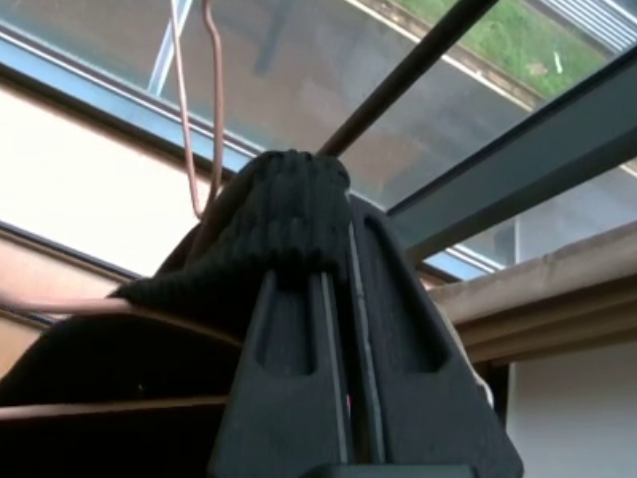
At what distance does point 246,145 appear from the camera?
4.591 ft

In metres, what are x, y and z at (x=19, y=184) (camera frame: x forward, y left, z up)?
(1.090, 0.661, 0.121)

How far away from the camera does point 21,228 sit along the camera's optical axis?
1058 millimetres

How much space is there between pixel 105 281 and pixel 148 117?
1.434 feet

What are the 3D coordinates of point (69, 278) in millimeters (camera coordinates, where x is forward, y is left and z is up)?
(1077, 541, -84)

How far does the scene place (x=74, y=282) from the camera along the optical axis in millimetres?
1080

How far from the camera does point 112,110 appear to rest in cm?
123.9

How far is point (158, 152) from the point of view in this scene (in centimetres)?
126.8

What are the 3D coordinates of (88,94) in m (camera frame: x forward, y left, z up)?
(1.226, 0.569, 0.356)

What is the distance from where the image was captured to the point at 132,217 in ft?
3.879

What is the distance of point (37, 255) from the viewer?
1.062 m

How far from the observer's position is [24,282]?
103.8cm

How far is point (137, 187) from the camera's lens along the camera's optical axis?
1212mm
